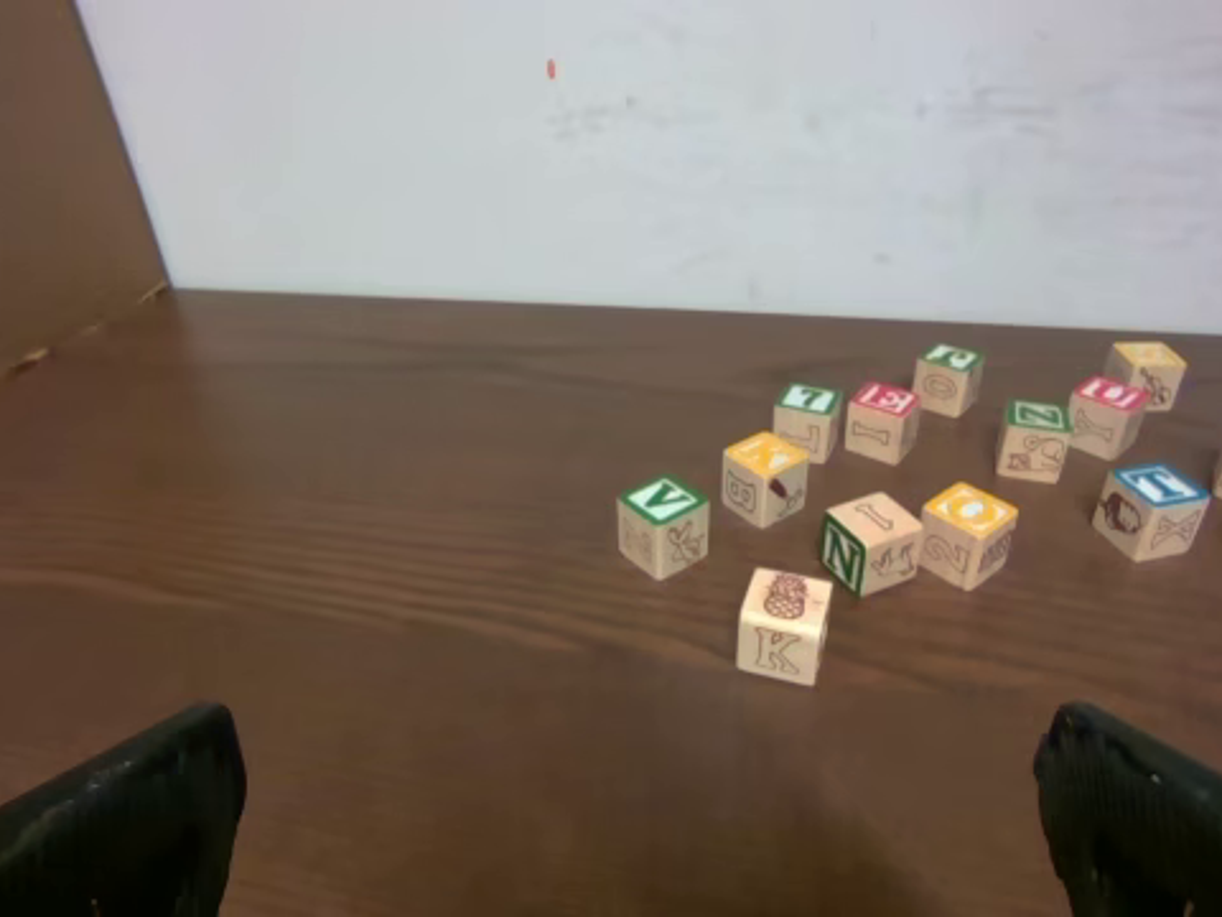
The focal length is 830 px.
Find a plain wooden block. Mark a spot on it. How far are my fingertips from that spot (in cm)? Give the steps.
Where the fingertips would meet: pixel (624, 752), depth ≈ 9.5 cm
Plain wooden block: pixel (871, 531), depth ≈ 34.1 cm
Ahead = object depth - fingertip depth = 34.1 - 9.5 = 24.6 cm
Right of the fingertips ≈ 9.9 cm
Down from the fingertips ≈ -0.4 cm
Straight-line distance = √(ahead² + right² + down²) = √(24.6² + 9.9² + (-0.4)²) = 26.5 cm
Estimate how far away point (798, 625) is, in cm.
29.7
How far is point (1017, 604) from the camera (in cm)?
34.5
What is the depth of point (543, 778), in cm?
28.1
